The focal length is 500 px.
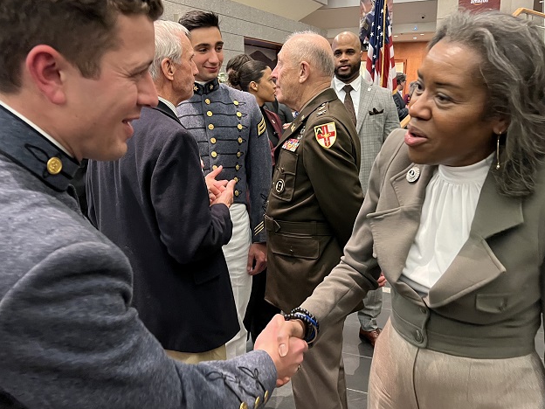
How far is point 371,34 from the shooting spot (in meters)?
6.32

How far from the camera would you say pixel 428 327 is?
124 centimetres

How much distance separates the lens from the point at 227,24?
10.4 meters

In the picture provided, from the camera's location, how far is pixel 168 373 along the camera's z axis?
0.77 m

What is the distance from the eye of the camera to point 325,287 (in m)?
1.51

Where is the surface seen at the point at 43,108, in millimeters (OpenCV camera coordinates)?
(-349, -145, 771)

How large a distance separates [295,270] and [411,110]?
3.80 feet

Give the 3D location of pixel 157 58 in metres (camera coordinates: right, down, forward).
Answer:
(-0.44, -0.56, 1.95)

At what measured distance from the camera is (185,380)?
0.81 metres

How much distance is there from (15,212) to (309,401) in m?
1.80

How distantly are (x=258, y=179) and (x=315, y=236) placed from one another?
0.70m

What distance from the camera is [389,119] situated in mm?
3745

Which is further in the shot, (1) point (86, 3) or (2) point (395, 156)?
(2) point (395, 156)

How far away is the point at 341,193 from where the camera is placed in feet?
6.95

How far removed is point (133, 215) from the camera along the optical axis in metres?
1.78

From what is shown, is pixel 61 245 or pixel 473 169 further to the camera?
pixel 473 169

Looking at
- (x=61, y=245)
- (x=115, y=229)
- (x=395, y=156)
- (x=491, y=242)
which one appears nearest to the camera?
(x=61, y=245)

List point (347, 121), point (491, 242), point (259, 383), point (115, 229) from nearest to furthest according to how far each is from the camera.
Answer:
point (259, 383)
point (491, 242)
point (115, 229)
point (347, 121)

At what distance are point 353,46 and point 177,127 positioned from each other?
258 centimetres

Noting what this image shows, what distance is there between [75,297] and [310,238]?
1.62 m

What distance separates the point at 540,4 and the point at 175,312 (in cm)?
1104

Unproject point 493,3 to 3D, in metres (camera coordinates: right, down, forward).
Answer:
(3.84, -3.48, 8.72)

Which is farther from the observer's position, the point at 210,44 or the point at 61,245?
the point at 210,44
